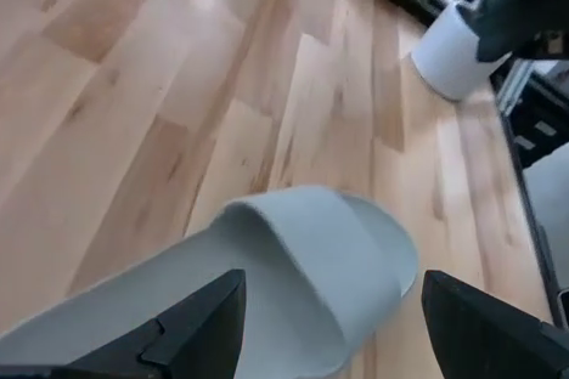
- fingertips to the plant pot at 451,71 along approach axis (centimeters): 41.0
- end effector lateral offset to the plant pot at 451,71 (centimeters; use signs: + is left): -16.3
- forward gap from fingertips along the approach axis to the wide strap at 337,255 (centimeters): 8.9
- Fingers up or down in cam image for the plant pot at 451,71: up
